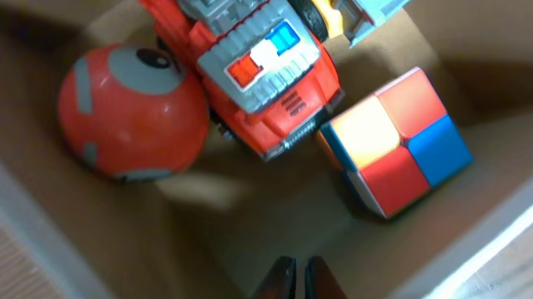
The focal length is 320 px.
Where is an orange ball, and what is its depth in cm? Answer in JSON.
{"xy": [134, 111], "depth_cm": 11.3}
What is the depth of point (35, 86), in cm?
13.8
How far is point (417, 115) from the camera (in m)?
0.139
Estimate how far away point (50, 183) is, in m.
0.104
